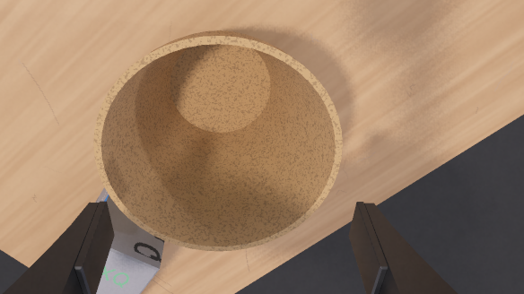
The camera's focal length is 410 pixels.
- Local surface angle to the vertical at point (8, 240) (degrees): 90 degrees
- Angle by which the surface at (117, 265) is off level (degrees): 0 degrees
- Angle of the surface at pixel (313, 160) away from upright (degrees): 11 degrees
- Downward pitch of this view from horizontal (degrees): 60 degrees
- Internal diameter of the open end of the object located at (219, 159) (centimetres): 8.4cm
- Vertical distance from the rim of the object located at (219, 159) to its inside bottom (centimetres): 7.2cm
